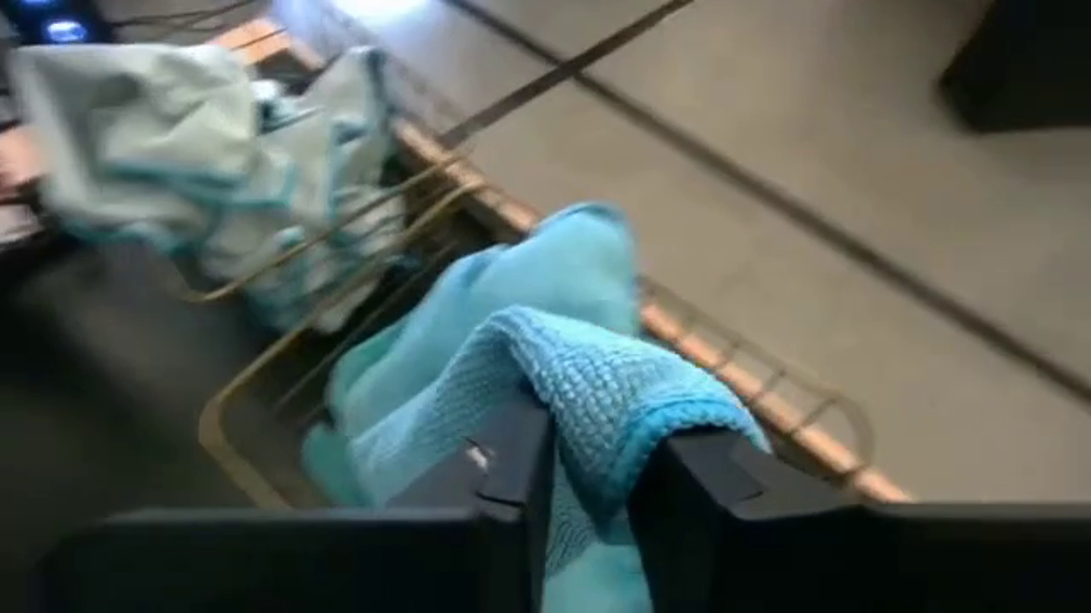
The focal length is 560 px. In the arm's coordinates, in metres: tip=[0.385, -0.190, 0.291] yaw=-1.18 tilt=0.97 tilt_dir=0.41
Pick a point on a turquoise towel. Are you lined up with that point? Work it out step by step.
Turquoise towel: at (580, 383)
Where the gripper would land, going straight down: (597, 400)
Error right in the image ≈ -0.005 m
Error up in the image ≈ -0.006 m, after correcting for the viewing angle (in raw pixels, the point is above the landing spot)
Image right, in the arm's axes = (cos(yaw), sin(yaw)) = (cos(-1.18), sin(-1.18)) = (0.381, -0.925)
Image up, in the arm's axes = (-sin(yaw), cos(yaw)) = (0.925, 0.381)
Move = error right × image right + error up × image up = -0.005 × (0.381, -0.925) + (-0.006) × (0.925, 0.381) = (-0.007, 0.002) m
Goal = tip + move = (0.385, -0.190) + (-0.007, 0.002) = (0.378, -0.188) m
Length of the move = √((-0.007)² + 0.002²) = 0.007 m
Lined up (within 0.02 m)? 0.007 < 0.02, so yes
